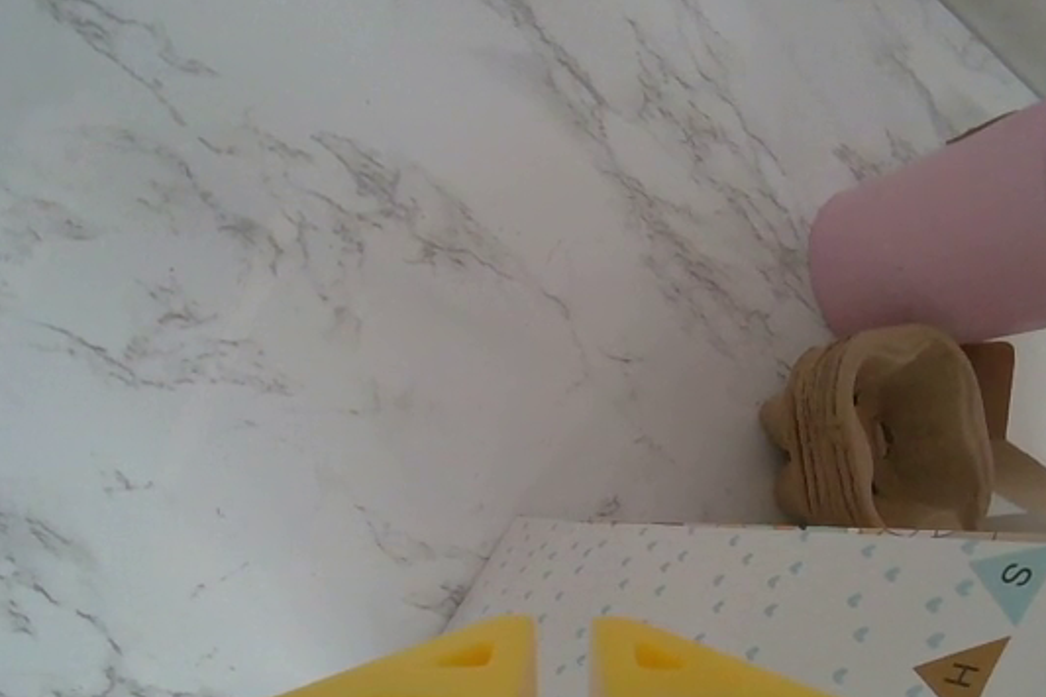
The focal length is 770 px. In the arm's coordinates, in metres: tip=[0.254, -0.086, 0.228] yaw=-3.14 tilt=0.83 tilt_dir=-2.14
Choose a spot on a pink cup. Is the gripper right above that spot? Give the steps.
Pink cup: pixel (974, 244)
Where the gripper would land: (268, 577)
Gap right in the image ≈ 0.286 m
Gap up in the image ≈ 0.155 m
Image right, in the arm's axes = (cos(yaw), sin(yaw)) = (cos(-3.14), sin(-3.14)) = (-1.000, -0.002)
Image up, in the arm's axes = (-sin(yaw), cos(yaw)) = (0.002, -1.000)
Move = gap right × image right + gap up × image up = 0.286 × (-1.000, -0.002) + 0.155 × (0.002, -1.000) = (-0.286, -0.156) m
Goal = tip + move = (0.254, -0.086) + (-0.286, -0.156) = (-0.032, -0.242) m
Length of the move = √((-0.286)² + (-0.156)²) = 0.326 m
Lined up (within 0.02 m)? 0.326 ≥ 0.02, so no
